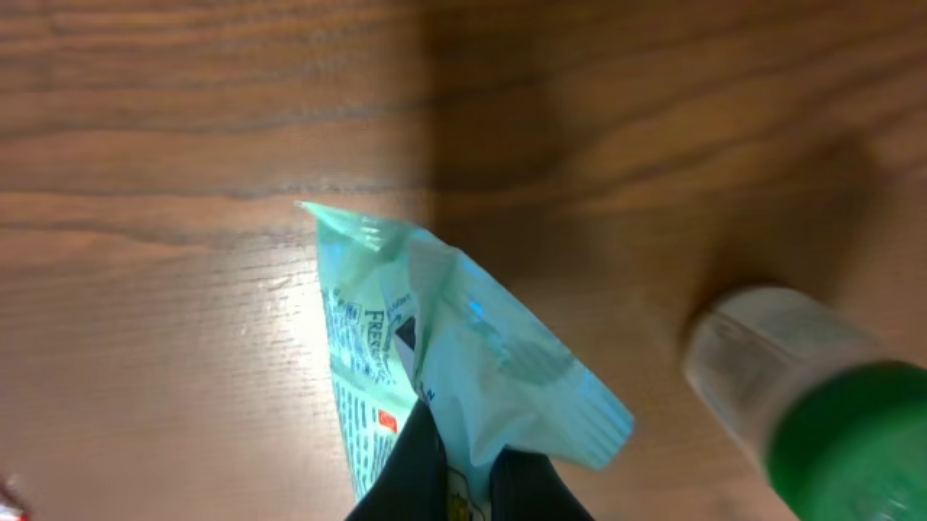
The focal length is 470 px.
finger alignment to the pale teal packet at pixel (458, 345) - Right 0 millimeters, up 24 millimeters
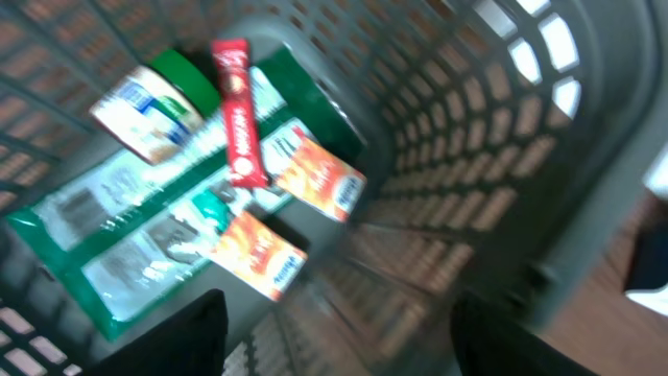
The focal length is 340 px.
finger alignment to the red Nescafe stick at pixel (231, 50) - Left 107 millimeters, up 47 millimeters
